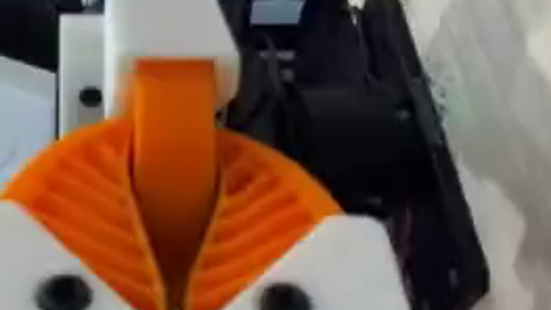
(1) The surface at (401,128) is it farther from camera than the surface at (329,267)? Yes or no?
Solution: Yes
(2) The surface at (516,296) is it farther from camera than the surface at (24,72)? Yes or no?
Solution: Yes
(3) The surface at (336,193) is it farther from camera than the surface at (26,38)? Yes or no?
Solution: Yes
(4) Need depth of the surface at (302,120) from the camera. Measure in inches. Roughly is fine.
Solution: 16 inches
